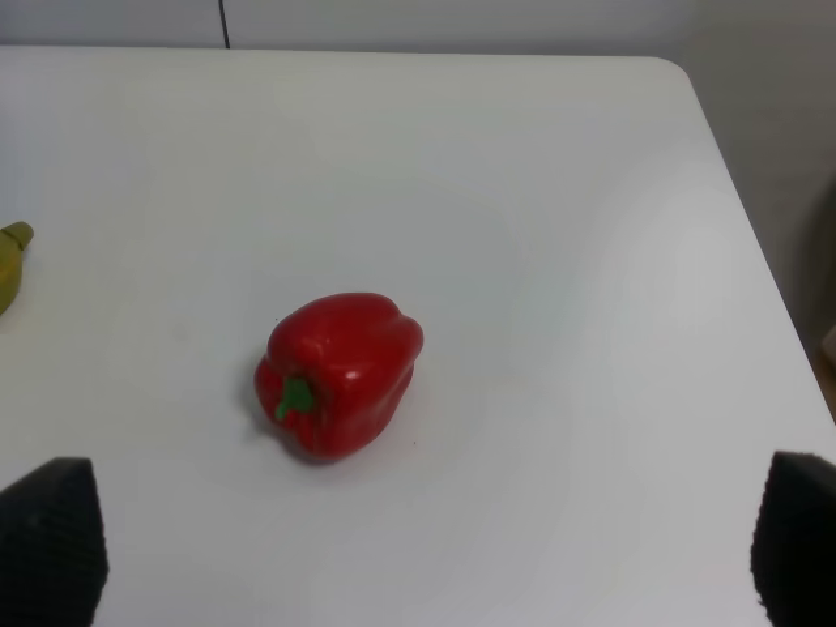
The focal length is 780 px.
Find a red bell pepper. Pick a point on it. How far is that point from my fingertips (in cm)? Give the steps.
Where the fingertips would meet: pixel (445, 520), depth ≈ 12.0 cm
Red bell pepper: pixel (338, 374), depth ≈ 37.1 cm
Ahead = object depth - fingertip depth = 37.1 - 12.0 = 25.1 cm
Right of the fingertips ≈ -4.1 cm
Down from the fingertips ≈ -0.4 cm
Straight-line distance = √(ahead² + right² + down²) = √(25.1² + (-4.1)² + (-0.4)²) = 25.4 cm
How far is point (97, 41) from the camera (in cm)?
68.2
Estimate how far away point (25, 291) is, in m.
0.50
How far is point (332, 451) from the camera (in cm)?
39.4
